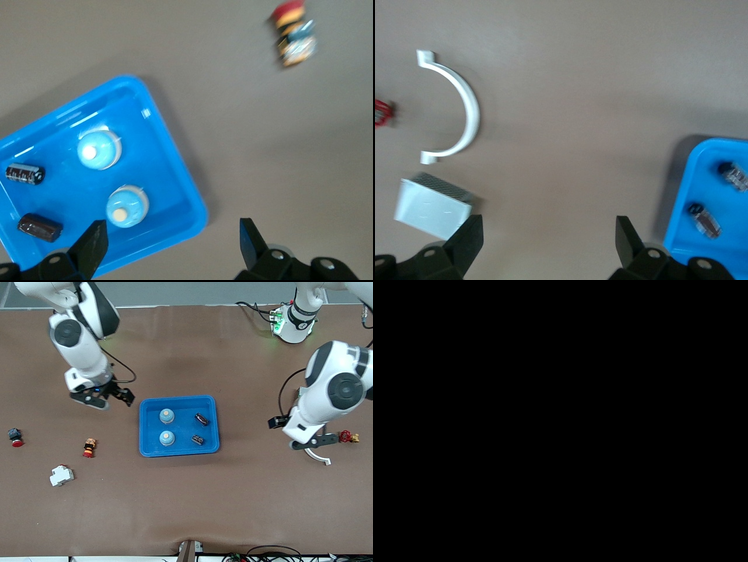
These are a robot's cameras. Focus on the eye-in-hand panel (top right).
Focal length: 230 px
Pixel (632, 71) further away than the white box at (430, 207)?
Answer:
Nope
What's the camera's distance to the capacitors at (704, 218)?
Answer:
387 millimetres
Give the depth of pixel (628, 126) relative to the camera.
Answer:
382 millimetres
